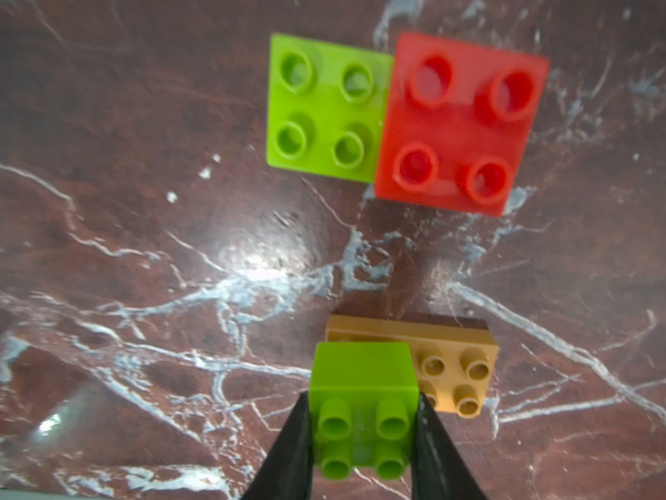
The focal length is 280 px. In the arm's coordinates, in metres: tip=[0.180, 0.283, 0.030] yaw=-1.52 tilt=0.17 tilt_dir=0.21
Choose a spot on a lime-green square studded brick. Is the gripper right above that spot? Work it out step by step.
Lime-green square studded brick: pixel (364, 376)
Spot straight below the gripper: (362, 405)
Error right in the picture ≈ 0.001 m
Error up in the picture ≈ 0.016 m
Picture right, in the arm's axes = (cos(yaw), sin(yaw)) = (cos(-1.52), sin(-1.52)) = (0.051, -0.999)
Picture up, in the arm's axes = (-sin(yaw), cos(yaw)) = (0.999, 0.051)
Move = error right × picture right + error up × picture up = 0.001 × (0.051, -0.999) + 0.016 × (0.999, 0.051) = (0.016, 0.000) m
New position = tip + move = (0.180, 0.283) + (0.016, 0.000) = (0.196, 0.283) m
Distance to move = √(0.016² + 0.000²) = 0.016 m
Lined up (within 0.02 m)? 0.016 < 0.02, so yes
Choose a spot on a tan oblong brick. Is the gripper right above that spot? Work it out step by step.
Tan oblong brick: pixel (456, 368)
Spot straight below the gripper: (362, 405)
Error right in the picture ≈ 0.035 m
Error up in the picture ≈ 0.005 m
Picture right, in the arm's axes = (cos(yaw), sin(yaw)) = (cos(-1.52), sin(-1.52)) = (0.051, -0.999)
Picture up, in the arm's axes = (-sin(yaw), cos(yaw)) = (0.999, 0.051)
Move = error right × picture right + error up × picture up = 0.035 × (0.051, -0.999) + 0.005 × (0.999, 0.051) = (0.007, -0.035) m
New position = tip + move = (0.180, 0.283) + (0.007, -0.035) = (0.187, 0.248) m
Distance to move = √(0.007² + (-0.035)²) = 0.036 m
Lined up (within 0.02 m)? 0.036 ≥ 0.02, so no
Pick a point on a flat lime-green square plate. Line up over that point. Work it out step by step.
Flat lime-green square plate: pixel (326, 107)
Spot straight below the gripper: (362, 405)
Error right in the picture ≈ -0.011 m
Error up in the picture ≈ 0.088 m
Picture right, in the arm's axes = (cos(yaw), sin(yaw)) = (cos(-1.52), sin(-1.52)) = (0.051, -0.999)
Picture up, in the arm's axes = (-sin(yaw), cos(yaw)) = (0.999, 0.051)
Move = error right × picture right + error up × picture up = -0.011 × (0.051, -0.999) + 0.088 × (0.999, 0.051) = (0.087, 0.015) m
New position = tip + move = (0.180, 0.283) + (0.087, 0.015) = (0.267, 0.298) m
Distance to move = √(0.087² + 0.015²) = 0.088 m
Lined up to begin with (within 0.02 m)? 0.088 ≥ 0.02, so no
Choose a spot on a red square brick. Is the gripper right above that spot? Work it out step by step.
Red square brick: pixel (461, 121)
Spot straight below the gripper: (362, 405)
Error right in the picture ≈ 0.021 m
Error up in the picture ≈ 0.083 m
Picture right, in the arm's axes = (cos(yaw), sin(yaw)) = (cos(-1.52), sin(-1.52)) = (0.051, -0.999)
Picture up, in the arm's axes = (-sin(yaw), cos(yaw)) = (0.999, 0.051)
Move = error right × picture right + error up × picture up = 0.021 × (0.051, -0.999) + 0.083 × (0.999, 0.051) = (0.084, -0.017) m
New position = tip + move = (0.180, 0.283) + (0.084, -0.017) = (0.264, 0.266) m
Distance to move = √(0.084² + (-0.017)²) = 0.086 m
Lined up (within 0.02 m)? 0.086 ≥ 0.02, so no
